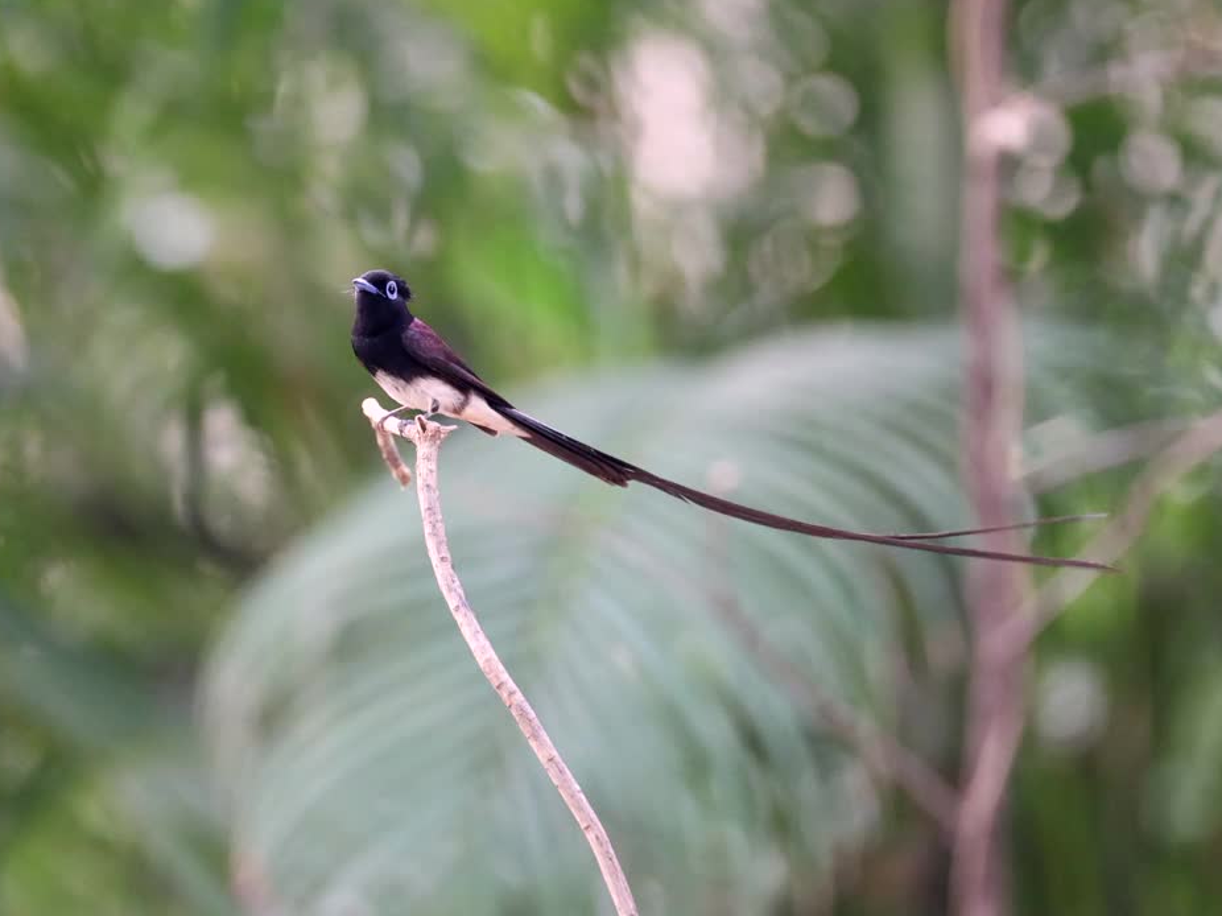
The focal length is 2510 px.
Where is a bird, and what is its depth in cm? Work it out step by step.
Location: (486, 411)
Endpoints: (351, 337), (1107, 566)
Apparent span = sqrt((1107 - 351)^2 + (566 - 337)^2) = 790 px
Real span ≈ 38.0 cm
Distance = focal length * real span / apparent span = 2510 * 38.0 / 790 = 120.7 cm
